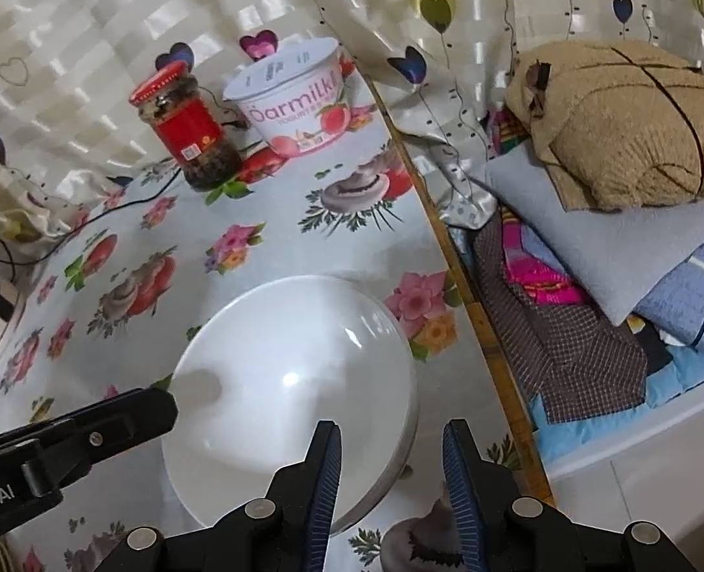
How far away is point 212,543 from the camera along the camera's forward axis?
6.2 centimetres

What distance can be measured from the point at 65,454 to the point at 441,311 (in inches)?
7.05

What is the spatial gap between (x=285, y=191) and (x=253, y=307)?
0.187m

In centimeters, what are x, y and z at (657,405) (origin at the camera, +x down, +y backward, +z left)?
(14.3, -38.1, -38.6)

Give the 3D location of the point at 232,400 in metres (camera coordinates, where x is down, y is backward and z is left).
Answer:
(0.051, -0.171, 0.055)

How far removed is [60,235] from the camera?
553 mm

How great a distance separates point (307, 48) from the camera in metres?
0.340

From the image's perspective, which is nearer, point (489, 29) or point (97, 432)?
point (97, 432)

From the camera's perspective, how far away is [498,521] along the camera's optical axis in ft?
0.222

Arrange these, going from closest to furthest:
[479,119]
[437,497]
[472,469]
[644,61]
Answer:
[472,469]
[437,497]
[644,61]
[479,119]

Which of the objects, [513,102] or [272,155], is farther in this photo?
[513,102]

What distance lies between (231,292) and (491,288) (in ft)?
1.136

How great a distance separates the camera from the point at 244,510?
0.242ft

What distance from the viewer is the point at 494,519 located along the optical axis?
6.8 cm

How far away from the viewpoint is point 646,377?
1.281 ft

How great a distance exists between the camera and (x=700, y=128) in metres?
0.270

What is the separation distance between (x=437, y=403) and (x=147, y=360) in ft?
0.722

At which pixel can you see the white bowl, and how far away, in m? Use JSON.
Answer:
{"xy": [292, 381], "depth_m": 0.177}
